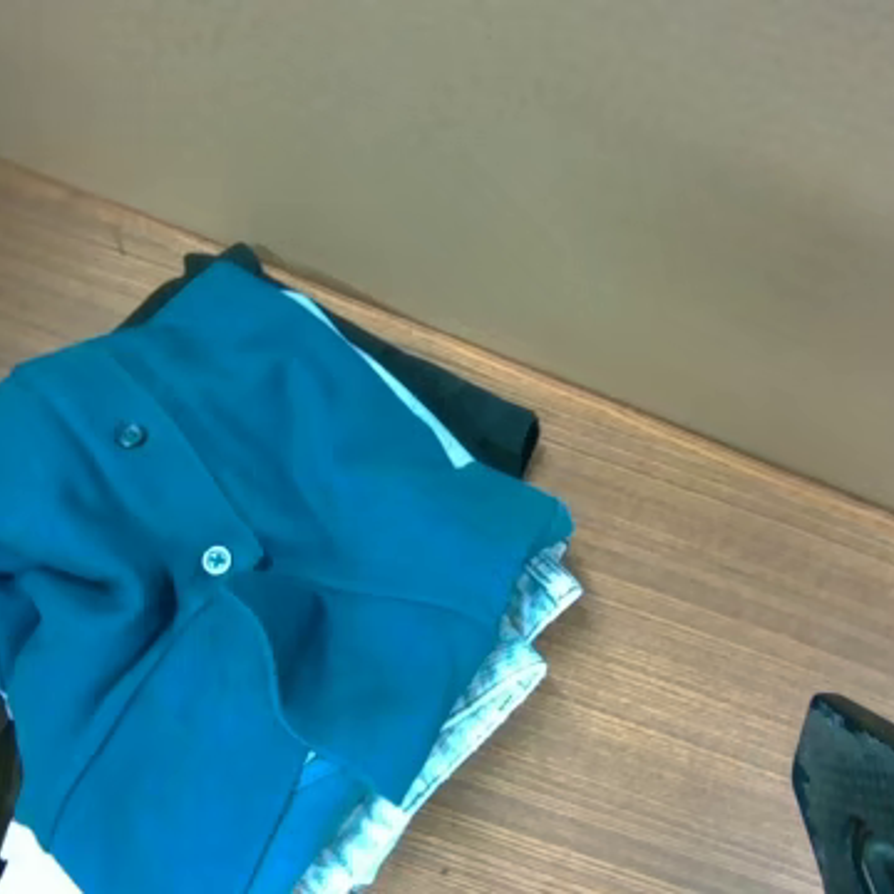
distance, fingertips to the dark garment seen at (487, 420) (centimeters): 35.9
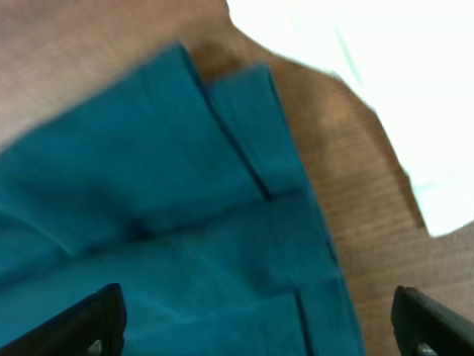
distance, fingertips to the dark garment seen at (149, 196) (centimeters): 8.6
